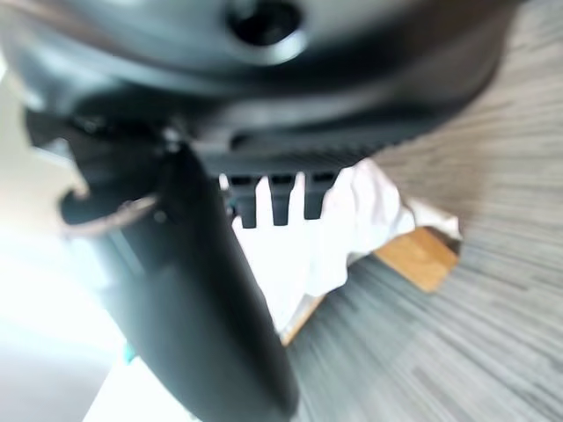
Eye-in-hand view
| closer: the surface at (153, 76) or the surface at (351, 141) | The surface at (153, 76) |
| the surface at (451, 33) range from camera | 0.05 meters |
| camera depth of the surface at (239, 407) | 0.06 meters |
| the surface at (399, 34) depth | 0.04 meters |
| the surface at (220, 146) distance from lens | 0.06 meters |
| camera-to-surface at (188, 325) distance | 0.05 meters |
